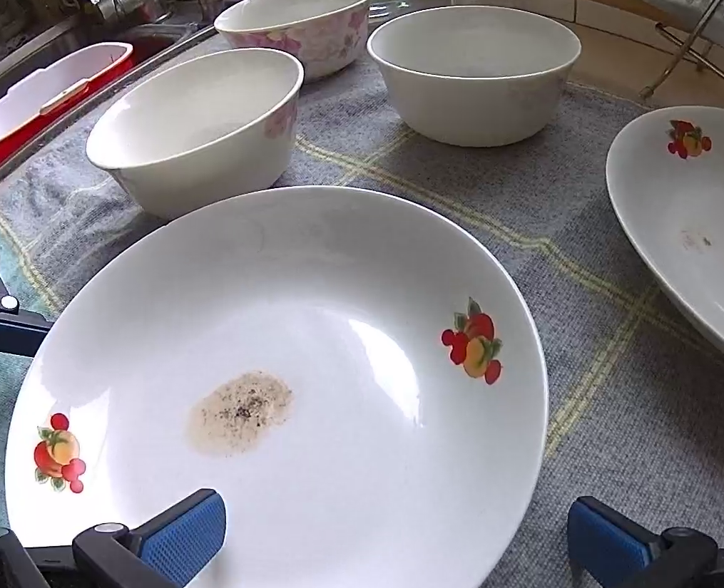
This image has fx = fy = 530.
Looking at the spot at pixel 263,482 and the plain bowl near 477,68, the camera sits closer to the spot at pixel 263,482.
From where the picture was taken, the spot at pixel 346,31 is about 0.310 metres away.
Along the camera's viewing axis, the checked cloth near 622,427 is 0.155 metres out.
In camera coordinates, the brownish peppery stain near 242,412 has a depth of 0.175 metres.
